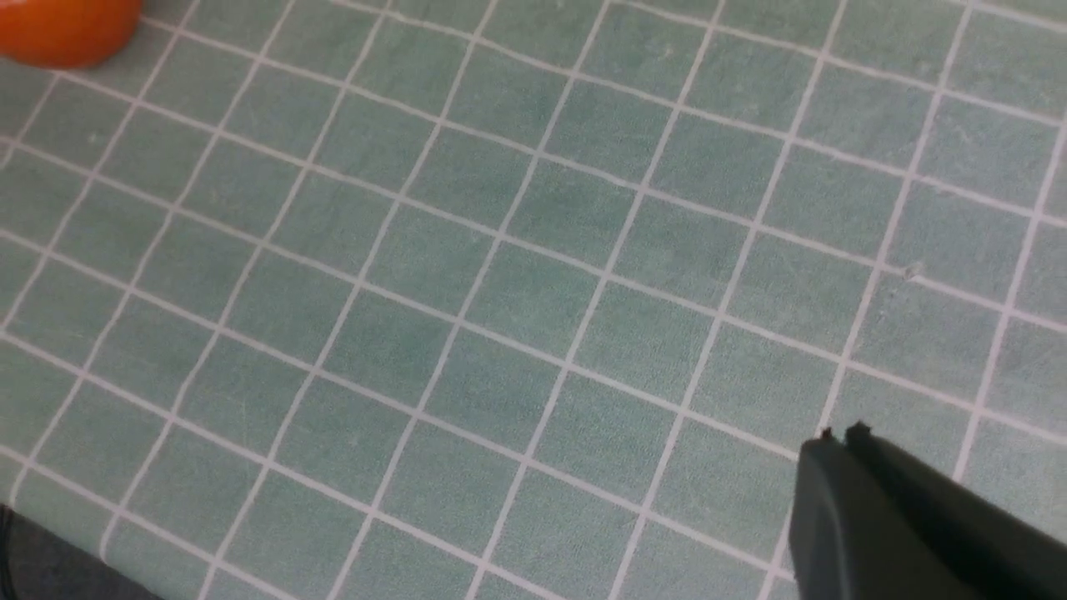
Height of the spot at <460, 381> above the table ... 0.000m.
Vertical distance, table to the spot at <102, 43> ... 0.020m.
